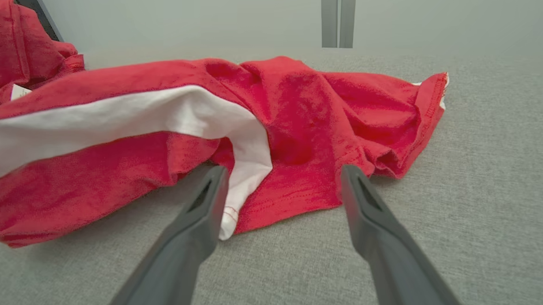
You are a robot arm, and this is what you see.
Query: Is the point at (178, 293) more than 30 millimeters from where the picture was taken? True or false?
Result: True
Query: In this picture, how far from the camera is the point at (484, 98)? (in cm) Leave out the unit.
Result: 25.8
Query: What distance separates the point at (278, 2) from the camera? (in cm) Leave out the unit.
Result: 68.4
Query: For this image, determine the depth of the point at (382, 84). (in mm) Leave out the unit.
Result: 240
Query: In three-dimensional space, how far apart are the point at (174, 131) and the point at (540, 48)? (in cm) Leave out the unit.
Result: 74.7
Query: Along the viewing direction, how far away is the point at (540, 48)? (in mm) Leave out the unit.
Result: 554
